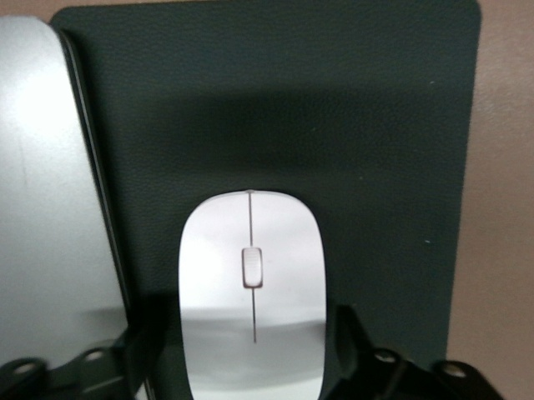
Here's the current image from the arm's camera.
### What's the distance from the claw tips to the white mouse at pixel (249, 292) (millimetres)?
roughly 45mm

